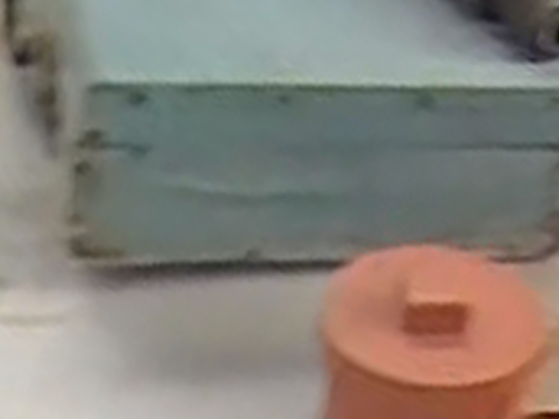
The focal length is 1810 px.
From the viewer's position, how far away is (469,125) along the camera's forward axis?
0.97m

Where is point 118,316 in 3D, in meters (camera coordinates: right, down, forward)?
(-0.085, 0.057, 0.976)

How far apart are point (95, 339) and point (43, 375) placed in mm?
35

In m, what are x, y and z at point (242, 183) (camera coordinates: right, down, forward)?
(-0.020, -0.014, 0.981)

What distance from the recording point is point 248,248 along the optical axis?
1.01 m

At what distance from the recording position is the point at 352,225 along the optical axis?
3.323ft

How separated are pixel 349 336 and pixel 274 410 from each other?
0.08m

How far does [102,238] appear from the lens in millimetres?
992

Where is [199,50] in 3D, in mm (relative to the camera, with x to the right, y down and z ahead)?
(-43, -87, 992)

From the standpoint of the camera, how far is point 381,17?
1.03m

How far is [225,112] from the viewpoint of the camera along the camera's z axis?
94.7 centimetres

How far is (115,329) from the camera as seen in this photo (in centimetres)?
96.6

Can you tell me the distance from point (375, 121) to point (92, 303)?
0.593ft

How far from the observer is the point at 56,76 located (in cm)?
101.5

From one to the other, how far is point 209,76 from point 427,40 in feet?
0.42

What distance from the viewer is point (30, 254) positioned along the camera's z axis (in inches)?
40.63

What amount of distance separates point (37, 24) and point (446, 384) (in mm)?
380

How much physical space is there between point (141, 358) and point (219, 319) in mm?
50
